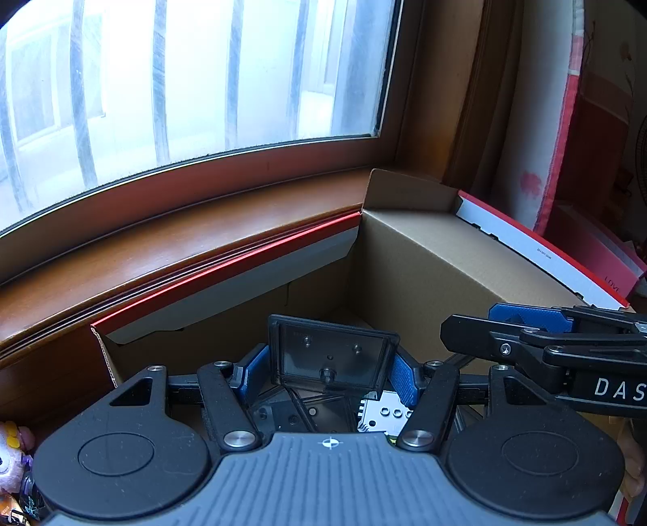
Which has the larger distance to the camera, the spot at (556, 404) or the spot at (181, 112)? the spot at (181, 112)
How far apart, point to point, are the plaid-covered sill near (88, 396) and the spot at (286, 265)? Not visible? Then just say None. None
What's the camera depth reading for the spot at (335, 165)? around 410 mm
